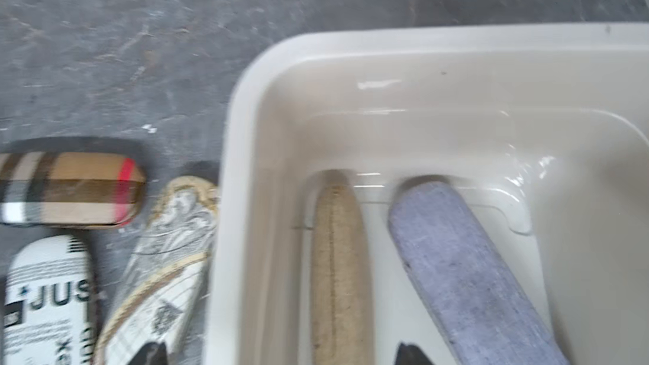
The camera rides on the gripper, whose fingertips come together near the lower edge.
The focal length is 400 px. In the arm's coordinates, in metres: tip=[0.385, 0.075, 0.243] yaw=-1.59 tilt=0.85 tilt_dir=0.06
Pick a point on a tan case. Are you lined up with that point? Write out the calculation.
Tan case: pixel (341, 321)
Going straight down, the gripper lands at: (312, 329)
Error right in the picture ≈ 0.018 m
Error up in the picture ≈ 0.004 m
Picture right, in the arm's axes = (cos(yaw), sin(yaw)) = (cos(-1.59), sin(-1.59)) = (-0.019, -1.000)
Picture up, in the arm's axes = (-sin(yaw), cos(yaw)) = (1.000, -0.019)
Move = error right * picture right + error up * picture up = 0.018 * (-0.019, -1.000) + 0.004 * (1.000, -0.019) = (0.004, -0.018) m
New position = tip + move = (0.385, 0.075) + (0.004, -0.018) = (0.389, 0.057) m
Length of the move = sqrt(0.004^2 + (-0.018)^2) = 0.018 m
Lined up (within 0.02 m)? 0.018 < 0.02, so yes
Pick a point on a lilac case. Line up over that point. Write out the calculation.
Lilac case: pixel (483, 313)
Going straight down, the gripper lands at: (312, 329)
Error right in the picture ≈ 0.109 m
Error up in the picture ≈ 0.009 m
Picture right, in the arm's axes = (cos(yaw), sin(yaw)) = (cos(-1.59), sin(-1.59)) = (-0.019, -1.000)
Picture up, in the arm's axes = (-sin(yaw), cos(yaw)) = (1.000, -0.019)
Move = error right * picture right + error up * picture up = 0.109 * (-0.019, -1.000) + 0.009 * (1.000, -0.019) = (0.007, -0.109) m
New position = tip + move = (0.385, 0.075) + (0.007, -0.109) = (0.392, -0.034) m
Length of the move = sqrt(0.007^2 + (-0.109)^2) = 0.109 m
Already lined up (within 0.02 m)? 0.109 >= 0.02, so no
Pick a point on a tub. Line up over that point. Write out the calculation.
Tub: pixel (415, 38)
Going straight down, the gripper lands at: (312, 329)
Error right in the picture ≈ 0.054 m
Error up in the picture ≈ 0.118 m
Picture right, in the arm's axes = (cos(yaw), sin(yaw)) = (cos(-1.59), sin(-1.59)) = (-0.019, -1.000)
Picture up, in the arm's axes = (-sin(yaw), cos(yaw)) = (1.000, -0.019)
Move = error right * picture right + error up * picture up = 0.054 * (-0.019, -1.000) + 0.118 * (1.000, -0.019) = (0.117, -0.056) m
New position = tip + move = (0.385, 0.075) + (0.117, -0.056) = (0.502, 0.019) m
Length of the move = sqrt(0.117^2 + (-0.056)^2) = 0.130 m
Already lined up (within 0.02 m)? 0.130 >= 0.02, so no
